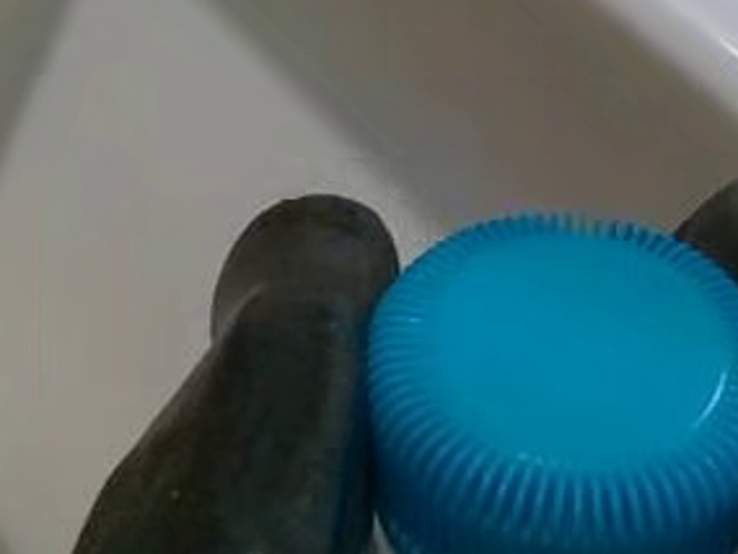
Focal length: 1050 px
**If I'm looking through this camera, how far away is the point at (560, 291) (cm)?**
7.5 centimetres

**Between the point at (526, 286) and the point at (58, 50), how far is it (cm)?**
27.8 centimetres

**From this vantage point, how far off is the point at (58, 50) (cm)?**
32.3 centimetres

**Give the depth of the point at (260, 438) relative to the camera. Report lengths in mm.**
65 millimetres

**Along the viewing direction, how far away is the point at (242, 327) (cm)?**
7.4 centimetres

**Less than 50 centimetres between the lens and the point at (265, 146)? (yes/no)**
yes

